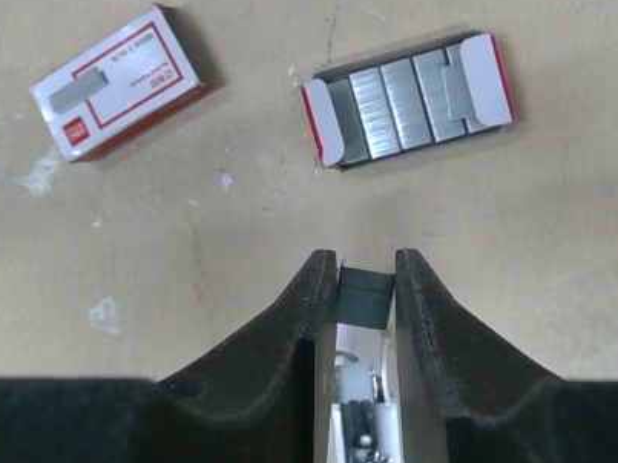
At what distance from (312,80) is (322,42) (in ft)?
0.07

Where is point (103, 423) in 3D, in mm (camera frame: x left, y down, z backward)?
(10, 10, -35)

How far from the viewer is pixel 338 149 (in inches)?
10.15

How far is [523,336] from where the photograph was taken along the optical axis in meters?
0.27

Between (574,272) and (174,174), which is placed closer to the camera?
(574,272)

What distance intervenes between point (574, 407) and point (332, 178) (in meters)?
0.24

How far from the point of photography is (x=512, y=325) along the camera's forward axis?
0.869 feet

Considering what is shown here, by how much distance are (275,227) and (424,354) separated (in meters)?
0.20

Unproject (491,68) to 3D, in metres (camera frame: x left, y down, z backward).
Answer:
(-0.068, -0.061, -0.239)

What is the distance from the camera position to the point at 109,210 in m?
0.30

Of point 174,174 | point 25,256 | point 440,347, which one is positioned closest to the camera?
point 440,347

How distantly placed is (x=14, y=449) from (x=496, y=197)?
24.3cm

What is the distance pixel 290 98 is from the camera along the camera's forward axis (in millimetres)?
276

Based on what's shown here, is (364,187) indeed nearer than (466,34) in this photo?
No

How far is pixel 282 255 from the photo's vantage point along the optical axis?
0.29m

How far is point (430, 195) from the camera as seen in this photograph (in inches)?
10.49

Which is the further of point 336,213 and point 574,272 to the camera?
point 336,213

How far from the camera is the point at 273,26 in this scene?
273mm

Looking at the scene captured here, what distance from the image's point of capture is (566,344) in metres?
0.26

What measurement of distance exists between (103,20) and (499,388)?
26.7cm

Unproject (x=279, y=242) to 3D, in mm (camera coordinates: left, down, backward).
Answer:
(12, 5, -285)

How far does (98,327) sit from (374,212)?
5.40 inches

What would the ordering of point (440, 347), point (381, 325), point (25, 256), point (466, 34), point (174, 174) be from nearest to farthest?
1. point (440, 347)
2. point (381, 325)
3. point (466, 34)
4. point (174, 174)
5. point (25, 256)
